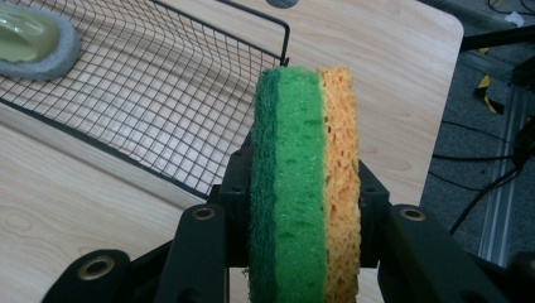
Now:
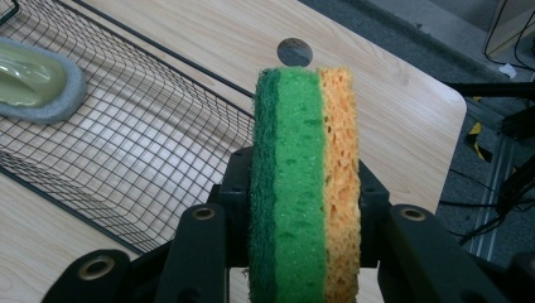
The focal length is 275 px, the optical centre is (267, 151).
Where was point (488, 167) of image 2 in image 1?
[501, 119]
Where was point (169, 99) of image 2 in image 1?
[161, 47]
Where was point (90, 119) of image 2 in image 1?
[87, 72]
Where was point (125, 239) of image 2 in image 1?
[131, 178]
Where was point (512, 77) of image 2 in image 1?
[520, 25]
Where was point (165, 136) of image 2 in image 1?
[161, 82]
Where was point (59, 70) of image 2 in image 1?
[52, 25]
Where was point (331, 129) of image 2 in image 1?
moved
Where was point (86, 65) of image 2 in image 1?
[77, 23]
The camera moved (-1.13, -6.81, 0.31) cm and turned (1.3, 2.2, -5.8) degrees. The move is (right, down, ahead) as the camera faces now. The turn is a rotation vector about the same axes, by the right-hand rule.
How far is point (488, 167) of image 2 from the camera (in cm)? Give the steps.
In image 1: (501, 119)
Lens distortion: small
Corrected for the turn = (501, 119) rotated by (-1.3, -2.2, 5.8) degrees = (485, 149)
Shift in y = 149 - 167 = -18 px
Pixels from centre = 149 - 151 = -2 px
Depth = (focal length · move down - pixels from centre · move ahead) / shift = (275 · (-6.81) - (-2) · 0.31) / (-18) = (-1872.75 - (-0.62)) / (-18) = -1872.13 / (-18) = 104.0 cm
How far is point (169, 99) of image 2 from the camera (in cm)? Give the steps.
In image 1: (161, 47)
Lens distortion: small
Corrected for the turn = (161, 47) rotated by (-1.3, -2.2, 5.8) degrees = (161, 42)
Shift in y = 42 - 99 = -57 px
Pixels from centre = 42 - 151 = -109 px
Depth = (focal length · move down - pixels from centre · move ahead) / shift = (275 · (-6.81) - (-109) · 0.31) / (-57) = (-1872.75 - (-33.79)) / (-57) = -1838.96 / (-57) = 32.3 cm
